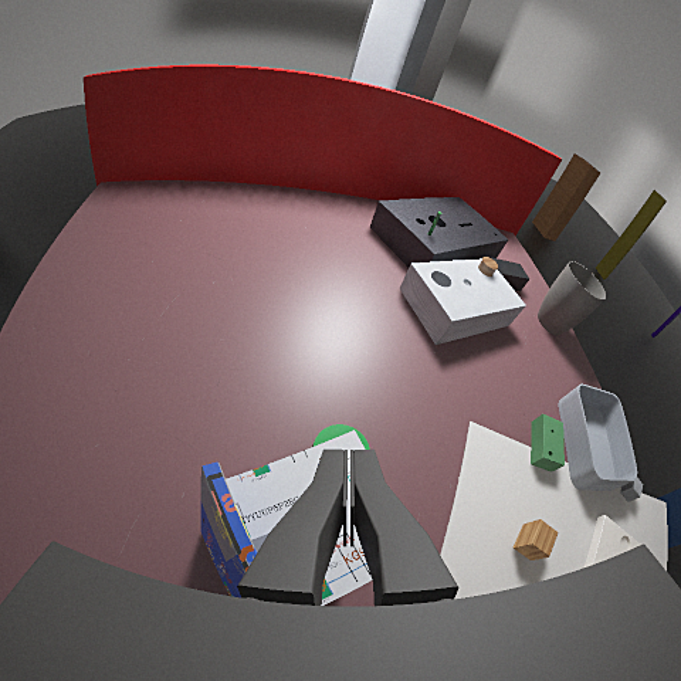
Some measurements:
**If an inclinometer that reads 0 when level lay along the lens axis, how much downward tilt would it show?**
51 degrees

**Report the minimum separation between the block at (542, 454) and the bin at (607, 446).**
24 mm

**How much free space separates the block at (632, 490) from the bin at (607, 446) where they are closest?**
15 mm

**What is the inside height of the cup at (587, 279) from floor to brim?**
109 mm

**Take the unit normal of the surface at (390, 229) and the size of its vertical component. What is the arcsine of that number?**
0 degrees

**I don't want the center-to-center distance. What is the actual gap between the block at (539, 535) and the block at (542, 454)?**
77 mm

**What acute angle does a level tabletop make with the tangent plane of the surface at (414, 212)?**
1 degree

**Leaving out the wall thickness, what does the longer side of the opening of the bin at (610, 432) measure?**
136 mm

